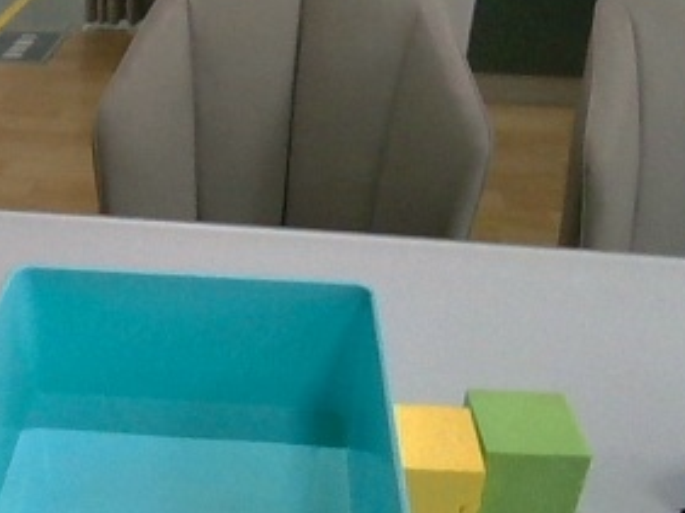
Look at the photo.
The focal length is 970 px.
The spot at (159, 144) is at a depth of 1.04 m.
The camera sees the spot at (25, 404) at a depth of 0.63 m.
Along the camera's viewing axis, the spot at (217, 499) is 0.59 m out.
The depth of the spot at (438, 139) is 1.05 m.
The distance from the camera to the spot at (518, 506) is 0.58 m.
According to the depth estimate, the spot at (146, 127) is 1.02 m from the camera.
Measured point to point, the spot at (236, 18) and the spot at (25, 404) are 0.54 m apart.
